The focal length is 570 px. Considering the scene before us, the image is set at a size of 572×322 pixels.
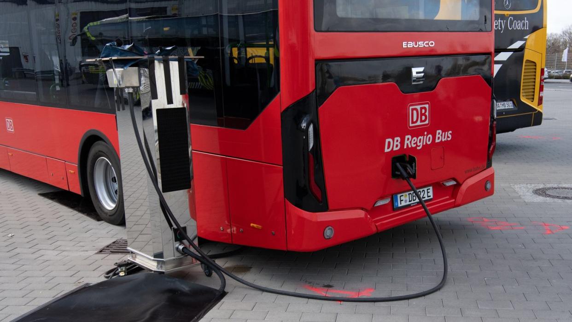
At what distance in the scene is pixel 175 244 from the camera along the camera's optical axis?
4.96m

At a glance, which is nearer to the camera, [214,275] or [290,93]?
[290,93]

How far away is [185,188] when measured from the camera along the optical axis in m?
4.90

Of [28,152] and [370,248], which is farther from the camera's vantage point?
[28,152]

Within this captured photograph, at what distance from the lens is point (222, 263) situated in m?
5.54

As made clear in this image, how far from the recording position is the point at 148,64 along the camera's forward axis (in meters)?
4.57

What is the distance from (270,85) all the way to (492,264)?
2.67 meters

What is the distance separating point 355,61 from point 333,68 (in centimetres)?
24

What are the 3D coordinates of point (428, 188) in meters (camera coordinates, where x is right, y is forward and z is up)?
(1.37, 5.53, -0.26)

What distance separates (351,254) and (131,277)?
83.5 inches

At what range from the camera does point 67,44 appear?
7047 mm

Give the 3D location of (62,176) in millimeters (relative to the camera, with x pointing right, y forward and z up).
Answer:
(-2983, 7676, -209)

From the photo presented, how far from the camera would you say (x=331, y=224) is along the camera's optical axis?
464cm

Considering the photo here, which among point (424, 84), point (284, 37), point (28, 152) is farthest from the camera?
point (28, 152)

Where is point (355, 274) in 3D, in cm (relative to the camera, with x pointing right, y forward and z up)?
(62, 518, -102)

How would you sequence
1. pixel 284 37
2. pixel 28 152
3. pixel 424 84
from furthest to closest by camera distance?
1. pixel 28 152
2. pixel 424 84
3. pixel 284 37

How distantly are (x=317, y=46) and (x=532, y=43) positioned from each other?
838 cm

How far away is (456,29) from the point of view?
17.9ft

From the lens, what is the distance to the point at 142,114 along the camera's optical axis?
4.66 metres

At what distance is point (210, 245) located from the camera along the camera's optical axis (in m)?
6.07

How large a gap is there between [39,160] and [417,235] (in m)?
5.35

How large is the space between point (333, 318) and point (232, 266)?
1462 mm

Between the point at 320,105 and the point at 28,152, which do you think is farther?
the point at 28,152
